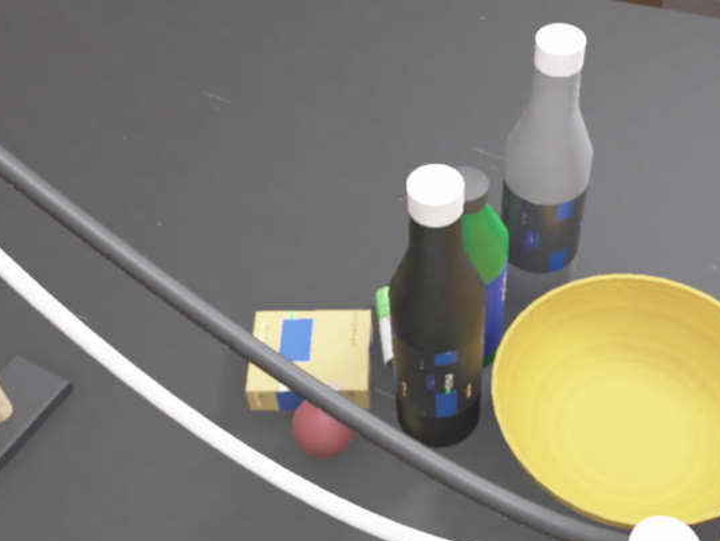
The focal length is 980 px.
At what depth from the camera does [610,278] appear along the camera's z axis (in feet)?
2.262

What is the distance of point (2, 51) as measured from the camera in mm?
1001

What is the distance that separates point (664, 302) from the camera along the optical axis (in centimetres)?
69.2

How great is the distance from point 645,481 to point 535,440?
7.8 cm

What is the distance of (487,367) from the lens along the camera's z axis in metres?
0.723

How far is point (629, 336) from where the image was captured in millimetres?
706

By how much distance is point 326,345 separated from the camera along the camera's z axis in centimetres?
71.3

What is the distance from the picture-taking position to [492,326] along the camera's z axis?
0.688m

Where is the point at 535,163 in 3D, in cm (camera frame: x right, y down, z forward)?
(11.7, -7.1, 64.6)

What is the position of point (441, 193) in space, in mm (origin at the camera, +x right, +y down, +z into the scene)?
(44, -41, 520)

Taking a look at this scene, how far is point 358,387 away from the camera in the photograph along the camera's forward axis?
0.688 meters

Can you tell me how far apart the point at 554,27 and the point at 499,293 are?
0.179 meters

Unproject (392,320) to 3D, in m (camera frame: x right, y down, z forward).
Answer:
(0.020, 0.030, 0.600)

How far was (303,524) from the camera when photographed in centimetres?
65.5

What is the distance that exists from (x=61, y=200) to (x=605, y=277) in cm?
40.8
